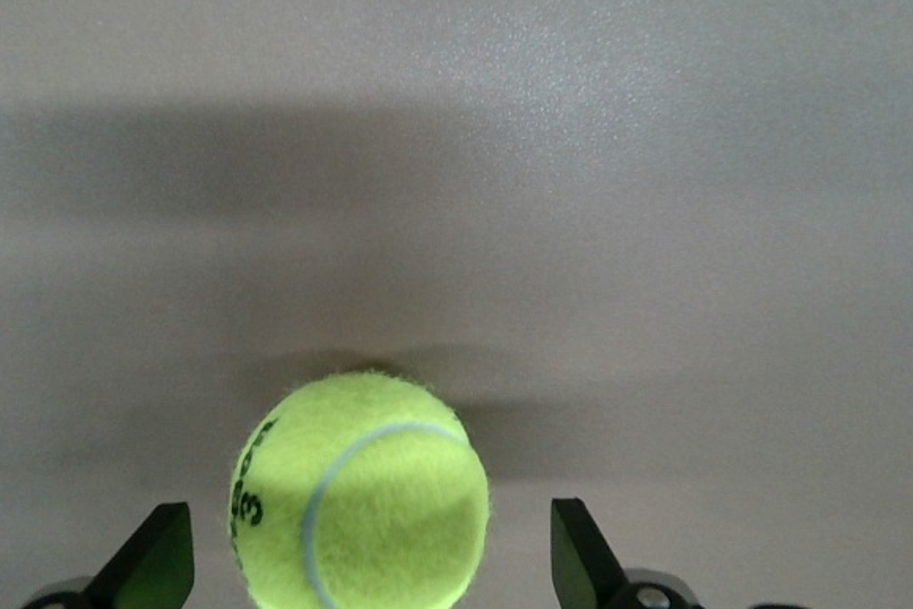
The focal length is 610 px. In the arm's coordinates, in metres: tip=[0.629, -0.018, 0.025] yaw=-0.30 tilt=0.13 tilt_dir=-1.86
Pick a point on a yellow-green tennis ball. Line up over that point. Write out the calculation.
Yellow-green tennis ball: pixel (361, 491)
Going straight down, the gripper lands at: (371, 511)
Error right in the picture ~ -0.001 m
Error up in the picture ~ 0.020 m
Picture right, in the arm's axes = (cos(yaw), sin(yaw)) = (cos(-0.30), sin(-0.30)) = (0.955, -0.296)
Picture up, in the arm's axes = (-sin(yaw), cos(yaw)) = (0.296, 0.955)
Move = error right * picture right + error up * picture up = -0.001 * (0.955, -0.296) + 0.020 * (0.296, 0.955) = (0.005, 0.019) m
Target = tip + move = (0.629, -0.018) + (0.005, 0.019) = (0.634, 0.001) m
Length of the move = sqrt(0.005**2 + 0.019**2) = 0.01965 m
Lined up before the move (within 0.02 m)? 0.01965 < 0.02, so yes
